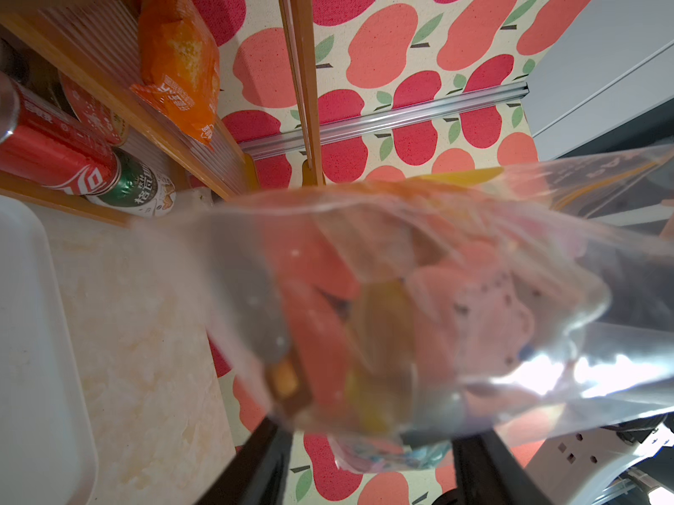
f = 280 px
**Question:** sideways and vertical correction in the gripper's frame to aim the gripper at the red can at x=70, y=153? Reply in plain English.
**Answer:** Move 25.6 cm to the left and 4.6 cm up.

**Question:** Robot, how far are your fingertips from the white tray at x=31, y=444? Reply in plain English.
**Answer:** roughly 31.6 cm

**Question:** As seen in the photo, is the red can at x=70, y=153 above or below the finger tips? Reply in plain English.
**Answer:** The red can at x=70, y=153 appears above the finger tips in the photo.

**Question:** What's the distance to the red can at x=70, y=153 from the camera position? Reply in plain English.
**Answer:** Close to 24.4 cm.

